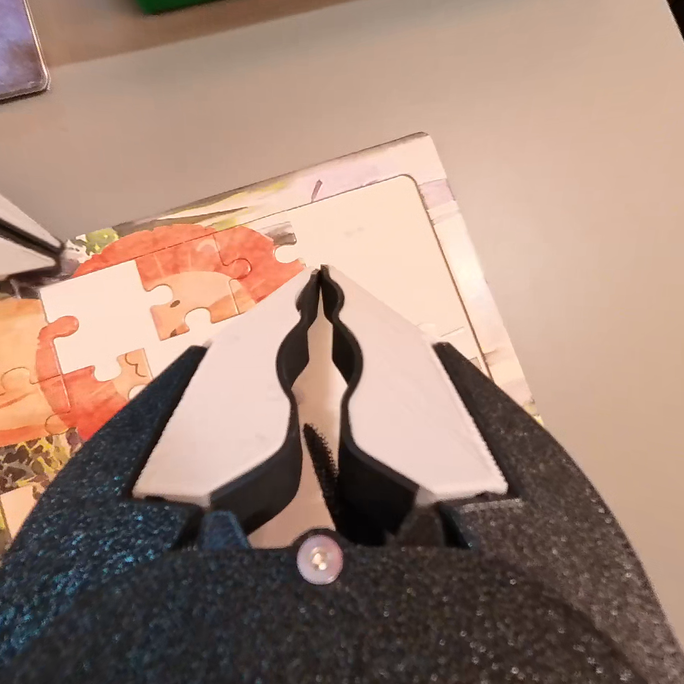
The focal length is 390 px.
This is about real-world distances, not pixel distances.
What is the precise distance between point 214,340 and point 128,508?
0.143 ft

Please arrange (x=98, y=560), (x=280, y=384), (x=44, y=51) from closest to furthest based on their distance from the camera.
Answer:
(x=98, y=560), (x=280, y=384), (x=44, y=51)

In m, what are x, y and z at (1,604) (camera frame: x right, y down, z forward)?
(-0.045, 0.034, 0.052)

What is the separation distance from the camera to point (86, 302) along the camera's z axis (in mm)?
145

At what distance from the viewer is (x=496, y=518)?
6.4 cm

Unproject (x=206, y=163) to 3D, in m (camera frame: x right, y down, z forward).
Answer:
(-0.056, -0.074, 0.152)

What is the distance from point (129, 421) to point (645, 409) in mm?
191

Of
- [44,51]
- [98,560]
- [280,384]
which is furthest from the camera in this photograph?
[44,51]

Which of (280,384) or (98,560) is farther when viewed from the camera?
(280,384)

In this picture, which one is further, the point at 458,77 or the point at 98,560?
the point at 458,77

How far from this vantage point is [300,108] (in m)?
0.157

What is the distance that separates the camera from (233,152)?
0.502 feet

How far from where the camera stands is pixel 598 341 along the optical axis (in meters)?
0.169

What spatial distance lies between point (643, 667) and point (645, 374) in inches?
6.02

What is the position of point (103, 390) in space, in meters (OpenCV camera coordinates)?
(-0.090, 0.018, 0.145)

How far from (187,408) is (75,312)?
0.100 m

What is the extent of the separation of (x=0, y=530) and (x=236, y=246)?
0.432ft

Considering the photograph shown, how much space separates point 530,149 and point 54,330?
209 mm

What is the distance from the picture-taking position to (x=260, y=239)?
0.503 feet

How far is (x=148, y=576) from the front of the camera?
5.2cm

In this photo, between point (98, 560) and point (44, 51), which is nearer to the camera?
point (98, 560)

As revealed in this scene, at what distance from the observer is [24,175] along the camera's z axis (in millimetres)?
143

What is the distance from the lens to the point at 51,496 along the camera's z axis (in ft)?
0.207
